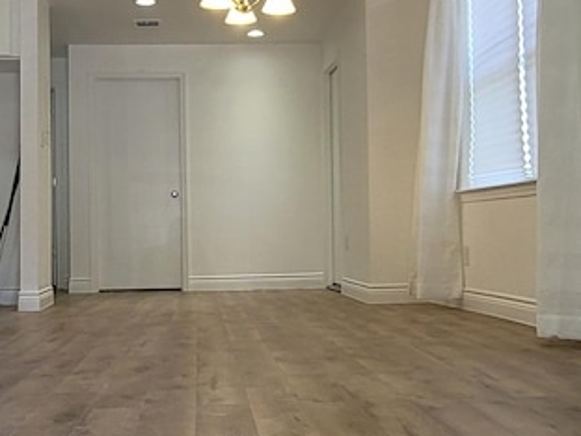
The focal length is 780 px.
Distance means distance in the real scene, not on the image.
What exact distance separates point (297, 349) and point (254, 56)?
14.1 feet

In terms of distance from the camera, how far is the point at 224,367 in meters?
2.75

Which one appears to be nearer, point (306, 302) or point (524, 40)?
point (524, 40)

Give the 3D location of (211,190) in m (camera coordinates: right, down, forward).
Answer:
(-0.72, -0.24, 6.99)

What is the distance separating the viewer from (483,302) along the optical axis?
4.58 m

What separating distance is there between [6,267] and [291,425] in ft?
15.1

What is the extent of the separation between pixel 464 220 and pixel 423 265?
370mm

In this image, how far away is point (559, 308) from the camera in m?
3.09

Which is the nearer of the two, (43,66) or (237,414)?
(237,414)

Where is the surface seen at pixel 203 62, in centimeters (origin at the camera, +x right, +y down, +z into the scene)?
(-79, -140, 697)

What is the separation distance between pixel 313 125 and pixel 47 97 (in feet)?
8.13

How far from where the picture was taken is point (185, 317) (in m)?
4.64

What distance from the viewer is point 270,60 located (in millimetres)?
7038

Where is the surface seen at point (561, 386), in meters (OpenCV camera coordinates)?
(0.80, 0.50, 2.36)

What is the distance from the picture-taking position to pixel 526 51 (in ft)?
13.1

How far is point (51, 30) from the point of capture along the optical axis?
626 cm

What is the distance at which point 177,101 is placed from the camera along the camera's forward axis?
6.99m

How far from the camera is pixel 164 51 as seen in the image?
6.92 m

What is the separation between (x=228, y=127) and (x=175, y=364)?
4.36 m

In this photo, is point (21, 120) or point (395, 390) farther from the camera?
point (21, 120)

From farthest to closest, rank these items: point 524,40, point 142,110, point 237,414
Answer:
point 142,110, point 524,40, point 237,414

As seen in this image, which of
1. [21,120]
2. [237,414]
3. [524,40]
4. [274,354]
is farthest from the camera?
[21,120]

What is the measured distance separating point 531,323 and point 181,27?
150 inches
